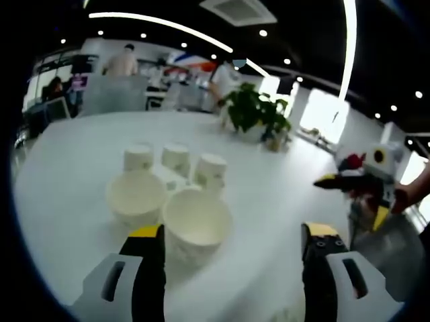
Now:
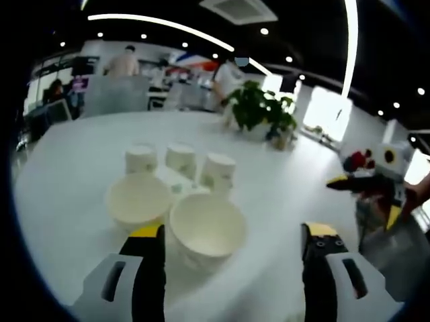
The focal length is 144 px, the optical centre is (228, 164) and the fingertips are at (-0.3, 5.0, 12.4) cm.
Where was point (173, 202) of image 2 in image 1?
[166, 197]
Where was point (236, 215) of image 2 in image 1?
[224, 210]
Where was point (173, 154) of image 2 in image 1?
[168, 153]
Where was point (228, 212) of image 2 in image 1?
[216, 207]
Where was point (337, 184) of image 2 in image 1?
[324, 183]
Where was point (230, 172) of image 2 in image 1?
[221, 172]
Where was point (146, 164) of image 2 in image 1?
[143, 162]
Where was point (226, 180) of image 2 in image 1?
[217, 179]
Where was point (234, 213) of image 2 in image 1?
[221, 208]
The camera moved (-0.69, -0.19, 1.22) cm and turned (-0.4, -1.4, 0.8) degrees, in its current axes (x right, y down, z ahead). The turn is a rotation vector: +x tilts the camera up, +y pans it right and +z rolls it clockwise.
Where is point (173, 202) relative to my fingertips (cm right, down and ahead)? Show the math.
Same point in image 1: (166, 197)
Lens distortion: small
Without the rotation = (166, 197) rotated by (0.4, 1.4, -0.8) degrees = (171, 196)
Shift in y = 196 − 202 = -6 px, too small to triangulate
Estimated depth ≈ 13.3 cm
Right of the camera ≈ -5.6 cm
Down from the camera ≈ 3.7 cm
Offset = (right, down, depth) − fingertips = (-5.6, 3.7, 13.3) − (-0.3, 5.0, 12.4) = (-5.3, -1.3, 0.9) cm
Between the fingers? no
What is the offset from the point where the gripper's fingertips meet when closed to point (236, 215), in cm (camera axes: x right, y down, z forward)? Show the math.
Same point in image 1: (224, 210)
Lens distortion: small
Without the rotation = (224, 210) rotated by (0.4, 1.4, -0.8) degrees = (228, 209)
Shift in x = 228 − 236 = -8 px, too small to triangulate
Estimated depth ≈ 13.9 cm
Right of the camera ≈ 0.8 cm
Down from the camera ≈ 5.1 cm
Offset = (right, down, depth) − fingertips = (0.8, 5.1, 13.9) − (-0.3, 5.0, 12.4) = (1.1, 0.1, 1.5) cm
Between the fingers? maybe
